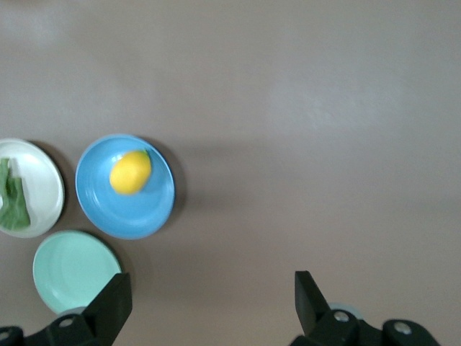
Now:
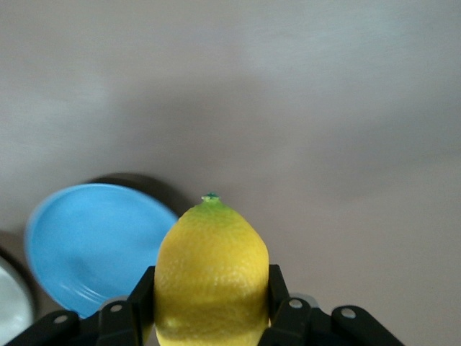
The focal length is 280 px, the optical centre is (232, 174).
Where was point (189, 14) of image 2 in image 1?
[212, 62]
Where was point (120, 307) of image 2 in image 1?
on the gripper
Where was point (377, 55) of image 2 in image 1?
[305, 109]
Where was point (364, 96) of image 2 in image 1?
[296, 130]
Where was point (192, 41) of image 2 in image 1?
[209, 76]
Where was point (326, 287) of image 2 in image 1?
[252, 249]
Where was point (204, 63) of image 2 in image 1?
[213, 89]
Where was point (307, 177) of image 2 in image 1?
[255, 169]
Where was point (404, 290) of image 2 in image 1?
[302, 265]
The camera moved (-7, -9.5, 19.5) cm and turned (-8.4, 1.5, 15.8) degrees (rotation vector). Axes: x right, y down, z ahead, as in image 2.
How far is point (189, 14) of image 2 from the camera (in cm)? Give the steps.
In image 1: (212, 62)
Lens distortion: small
Without the rotation = (212, 62) rotated by (8.4, -1.5, -15.8) degrees = (165, 23)
Parallax in x = 165 - 189 = -24 px
Pixels from centre = 165 - 232 = -67 px
Depth = (focal length · move right - pixels from centre · move ahead) / parallax = (280 · (-7) - (-67) · 19.5) / (-24) = (-1960 - (-1306.5)) / (-24) = -653.5 / (-24) = 27.2 cm
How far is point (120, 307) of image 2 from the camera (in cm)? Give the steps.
In image 1: it moves with the camera, so can't triangulate
Depth by eye ≈ 11.2 cm
